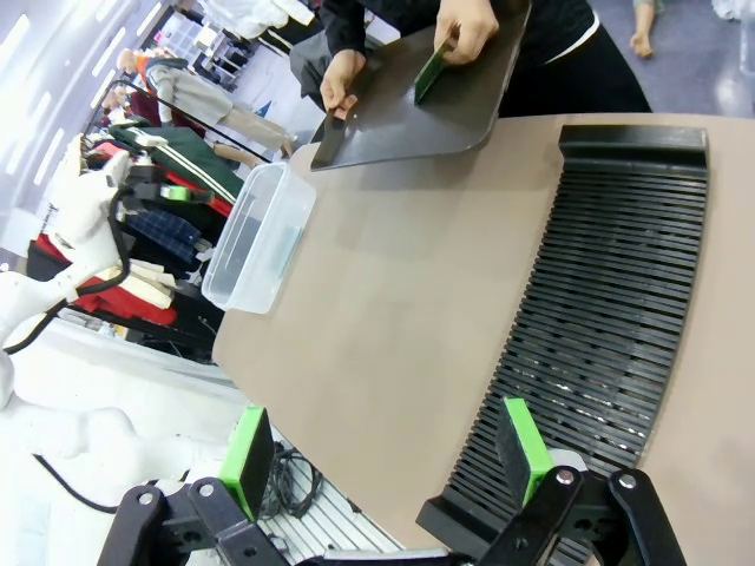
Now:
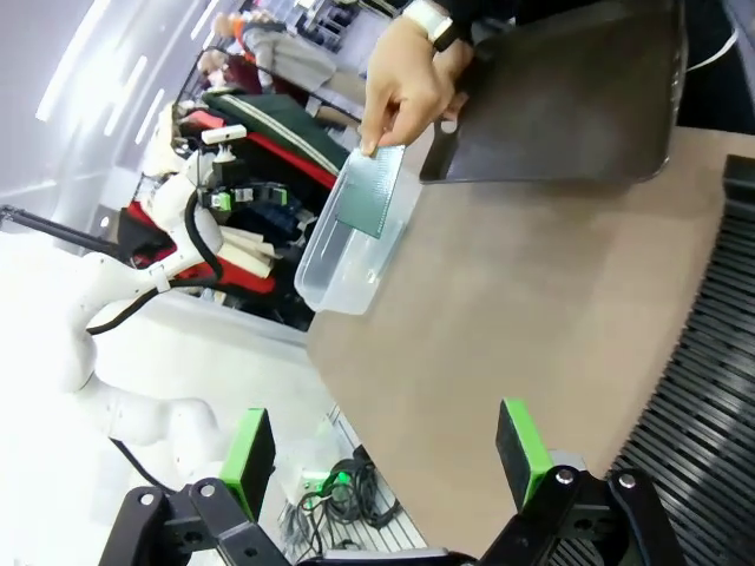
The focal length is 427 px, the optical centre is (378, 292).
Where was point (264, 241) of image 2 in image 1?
[165, 271]
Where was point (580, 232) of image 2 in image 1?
[451, 209]
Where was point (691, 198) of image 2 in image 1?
[539, 168]
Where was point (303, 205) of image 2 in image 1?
[202, 235]
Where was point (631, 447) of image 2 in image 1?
[509, 358]
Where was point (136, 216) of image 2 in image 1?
[44, 249]
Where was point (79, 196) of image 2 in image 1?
out of view
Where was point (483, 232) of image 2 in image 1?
[370, 224]
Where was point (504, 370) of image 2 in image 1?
[395, 329]
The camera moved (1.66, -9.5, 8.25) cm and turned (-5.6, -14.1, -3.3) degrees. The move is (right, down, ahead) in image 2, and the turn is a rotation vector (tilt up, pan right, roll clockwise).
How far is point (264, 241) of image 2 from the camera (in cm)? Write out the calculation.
In image 1: (165, 271)
Lens distortion: too large to triangulate
Estimated depth ≈ 199.2 cm
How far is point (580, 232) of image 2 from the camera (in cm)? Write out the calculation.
In image 1: (451, 209)
Lens distortion: too large to triangulate
Estimated depth ≈ 46.2 cm
